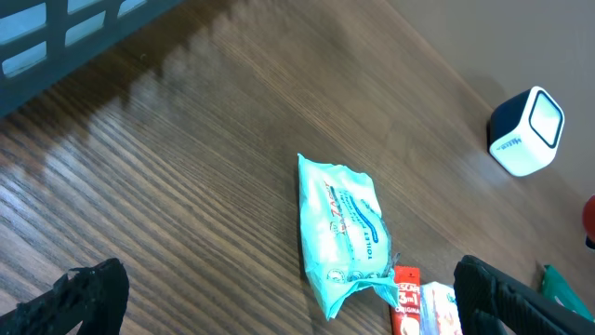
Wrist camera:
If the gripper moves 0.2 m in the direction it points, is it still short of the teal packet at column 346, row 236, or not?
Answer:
No
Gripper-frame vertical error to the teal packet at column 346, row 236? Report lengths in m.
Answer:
Down by 0.062 m
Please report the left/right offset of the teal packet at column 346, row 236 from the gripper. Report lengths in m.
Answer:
Right by 0.034 m
